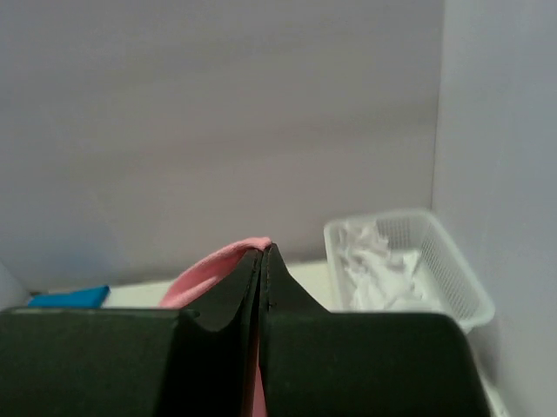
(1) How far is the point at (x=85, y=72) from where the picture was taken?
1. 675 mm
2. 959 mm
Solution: 1
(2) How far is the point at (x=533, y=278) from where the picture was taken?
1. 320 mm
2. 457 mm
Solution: 2
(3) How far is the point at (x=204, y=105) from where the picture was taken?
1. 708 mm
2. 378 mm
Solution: 1
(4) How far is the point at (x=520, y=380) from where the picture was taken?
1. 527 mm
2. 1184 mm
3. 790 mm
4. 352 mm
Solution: 1
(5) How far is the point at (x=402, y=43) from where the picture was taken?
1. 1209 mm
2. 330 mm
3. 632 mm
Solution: 3
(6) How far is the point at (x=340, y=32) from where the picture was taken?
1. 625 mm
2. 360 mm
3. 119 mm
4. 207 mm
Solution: 1
